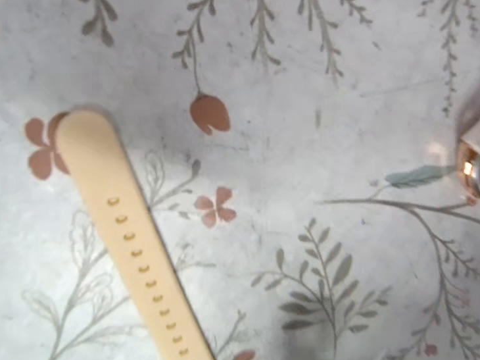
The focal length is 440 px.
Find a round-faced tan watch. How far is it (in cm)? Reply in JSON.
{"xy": [89, 145], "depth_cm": 11.2}
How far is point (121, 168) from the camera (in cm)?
11.6
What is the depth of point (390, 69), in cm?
12.3
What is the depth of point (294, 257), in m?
0.14
